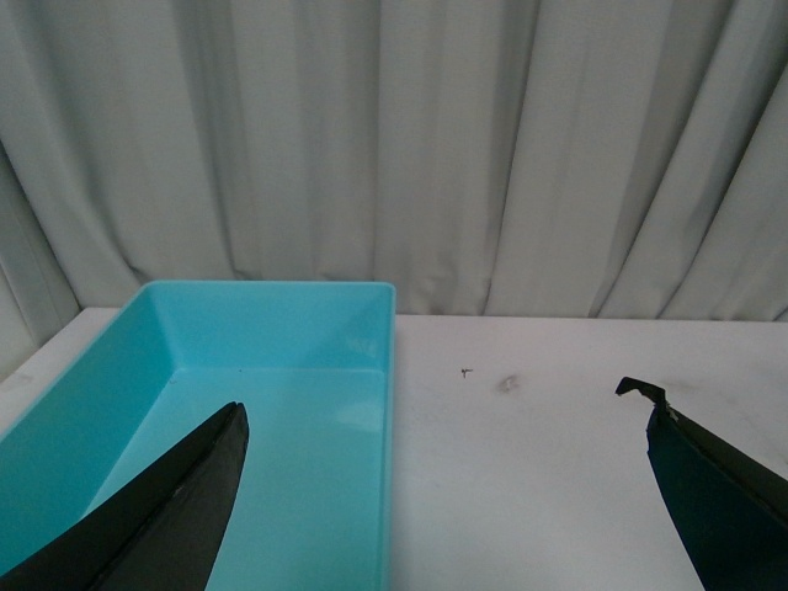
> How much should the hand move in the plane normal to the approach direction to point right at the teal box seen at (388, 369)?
Left: 0.5 inches / down: 6.8 inches
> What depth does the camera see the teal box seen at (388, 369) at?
15.5 inches
